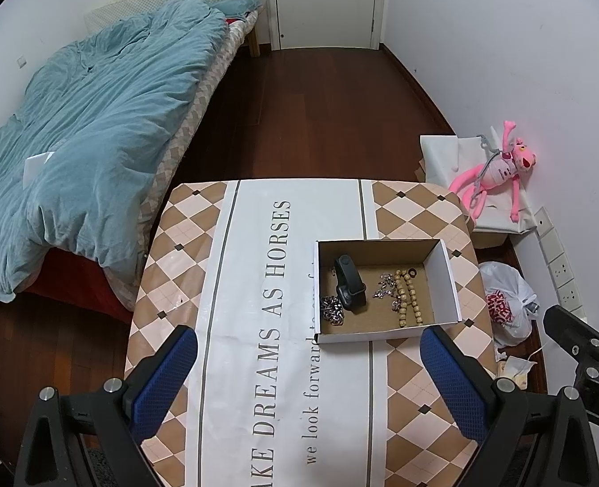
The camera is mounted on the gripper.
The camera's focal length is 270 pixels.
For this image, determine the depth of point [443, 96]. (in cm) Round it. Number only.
116
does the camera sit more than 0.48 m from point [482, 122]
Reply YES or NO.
YES
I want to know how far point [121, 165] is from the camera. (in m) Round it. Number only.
0.40
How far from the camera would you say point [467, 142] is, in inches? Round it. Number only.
34
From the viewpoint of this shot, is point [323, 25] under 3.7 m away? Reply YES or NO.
YES
